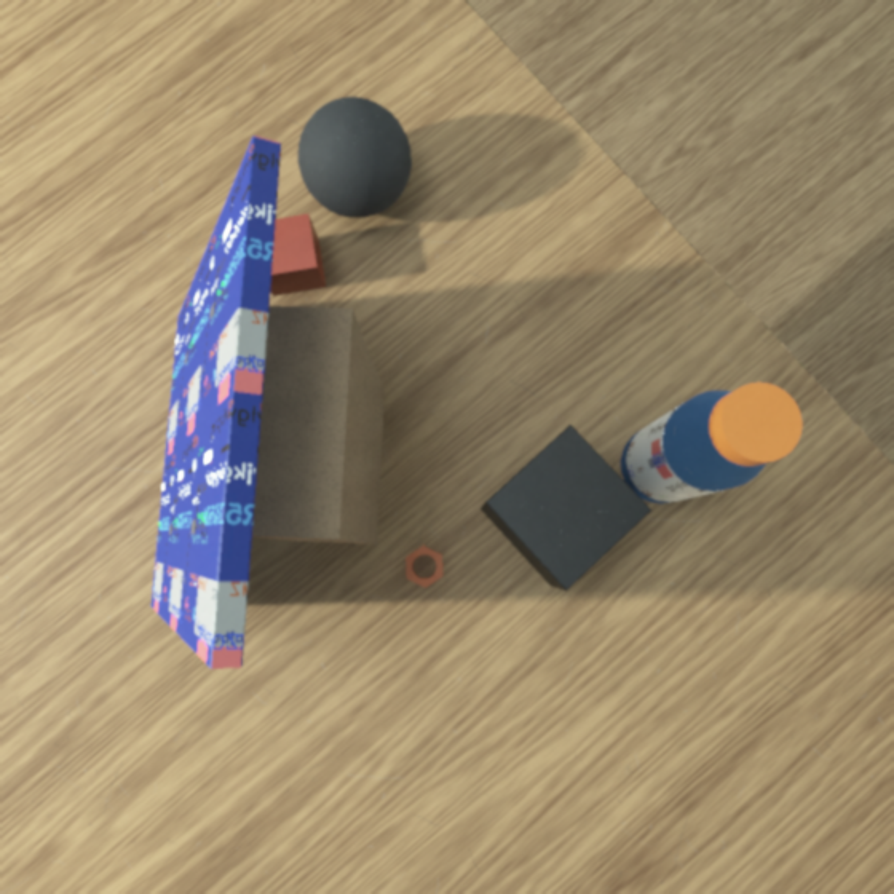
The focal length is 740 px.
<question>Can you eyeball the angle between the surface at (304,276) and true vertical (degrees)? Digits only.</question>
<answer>1</answer>
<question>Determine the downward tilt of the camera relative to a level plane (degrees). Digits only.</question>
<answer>82</answer>
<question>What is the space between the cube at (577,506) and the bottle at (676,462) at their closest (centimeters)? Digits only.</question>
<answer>1.2</answer>
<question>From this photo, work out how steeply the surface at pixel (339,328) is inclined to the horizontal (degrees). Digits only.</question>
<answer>0</answer>
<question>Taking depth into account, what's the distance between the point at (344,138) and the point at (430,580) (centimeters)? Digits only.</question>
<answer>23.0</answer>
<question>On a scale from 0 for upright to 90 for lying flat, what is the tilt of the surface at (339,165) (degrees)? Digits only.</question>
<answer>54</answer>
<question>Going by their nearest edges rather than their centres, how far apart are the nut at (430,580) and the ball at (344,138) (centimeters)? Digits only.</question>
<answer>18.1</answer>
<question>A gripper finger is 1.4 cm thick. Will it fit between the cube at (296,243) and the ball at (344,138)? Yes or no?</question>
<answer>No.</answer>
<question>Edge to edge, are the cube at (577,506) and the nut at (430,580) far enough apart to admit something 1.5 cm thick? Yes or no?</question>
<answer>Yes.</answer>
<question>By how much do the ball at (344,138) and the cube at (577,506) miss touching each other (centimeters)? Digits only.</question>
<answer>15.5</answer>
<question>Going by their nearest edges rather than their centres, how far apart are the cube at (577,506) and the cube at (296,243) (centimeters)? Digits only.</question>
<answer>15.2</answer>
